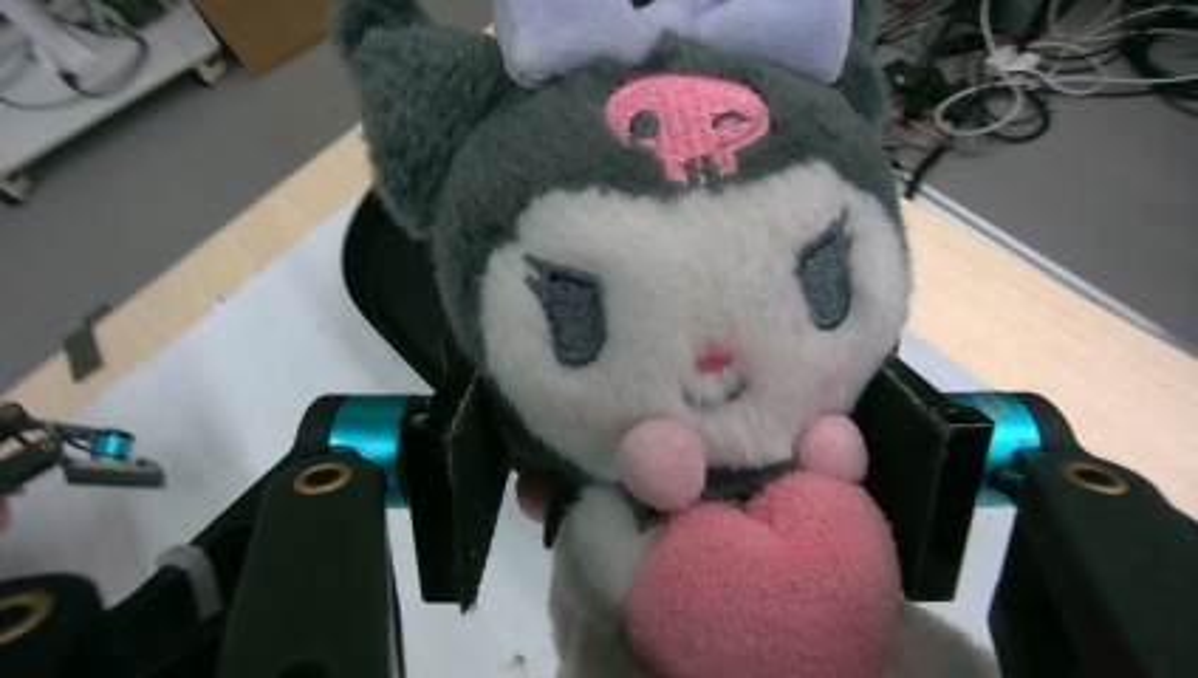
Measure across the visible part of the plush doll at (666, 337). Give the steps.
Physical size ≈ 5.1 cm
Edge pixels: (478, 370), (904, 296)
Apparent size = √((904 − 478)² + (370 − 296)²) = 432 px
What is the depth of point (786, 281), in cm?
6.6
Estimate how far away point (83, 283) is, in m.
1.33
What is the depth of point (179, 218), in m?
1.37
